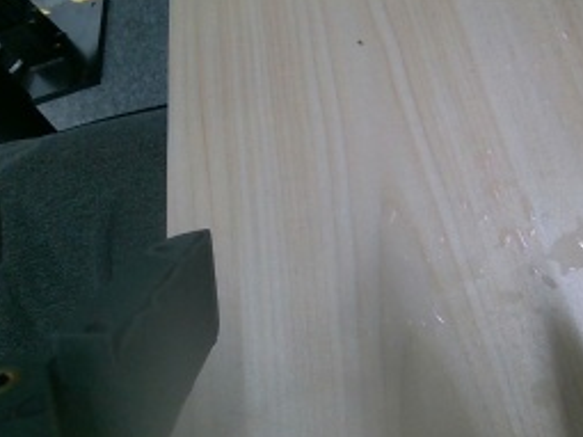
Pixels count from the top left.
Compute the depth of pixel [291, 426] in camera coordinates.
12.6 cm.
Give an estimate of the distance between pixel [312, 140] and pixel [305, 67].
3.1 cm.
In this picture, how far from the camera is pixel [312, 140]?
16.1 cm.
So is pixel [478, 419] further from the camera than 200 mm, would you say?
No.
